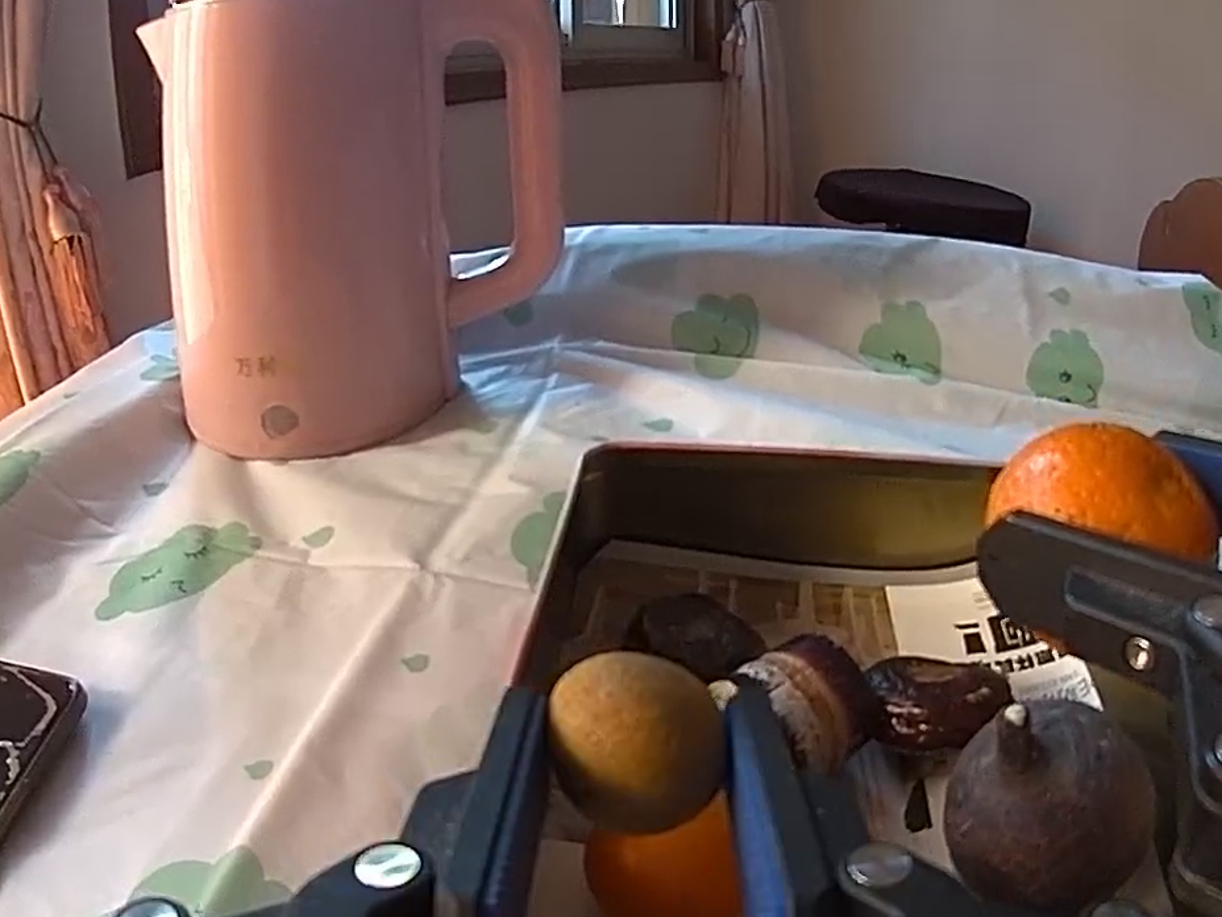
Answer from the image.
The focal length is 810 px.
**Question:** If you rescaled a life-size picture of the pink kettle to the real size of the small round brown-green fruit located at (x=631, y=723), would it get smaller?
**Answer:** yes

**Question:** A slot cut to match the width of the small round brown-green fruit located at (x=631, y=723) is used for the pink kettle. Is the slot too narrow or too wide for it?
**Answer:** too narrow

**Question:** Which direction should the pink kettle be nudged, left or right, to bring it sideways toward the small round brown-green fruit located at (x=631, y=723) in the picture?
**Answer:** right

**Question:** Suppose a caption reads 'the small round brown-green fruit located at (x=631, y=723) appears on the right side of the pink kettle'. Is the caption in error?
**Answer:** no

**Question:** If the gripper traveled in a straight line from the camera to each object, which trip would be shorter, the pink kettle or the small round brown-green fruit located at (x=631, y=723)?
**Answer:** the small round brown-green fruit

